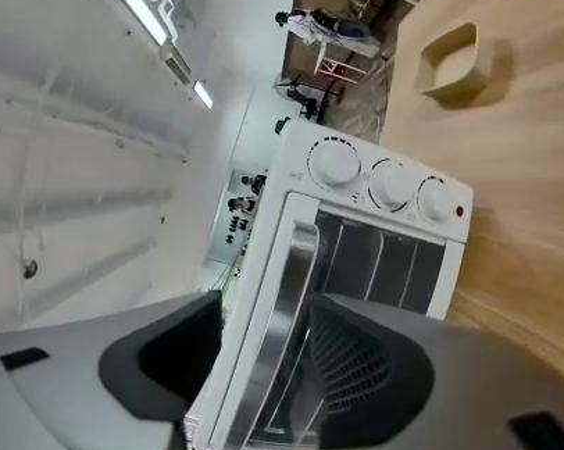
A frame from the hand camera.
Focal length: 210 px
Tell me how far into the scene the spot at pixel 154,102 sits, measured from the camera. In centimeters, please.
approximately 321.8 cm

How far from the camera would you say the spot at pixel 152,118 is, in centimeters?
approximately 339.2 cm

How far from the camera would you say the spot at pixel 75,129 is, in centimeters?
approximately 184.1 cm

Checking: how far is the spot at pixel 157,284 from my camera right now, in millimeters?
approximately 6425 mm

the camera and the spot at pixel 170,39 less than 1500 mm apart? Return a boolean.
false

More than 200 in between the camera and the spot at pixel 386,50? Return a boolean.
false

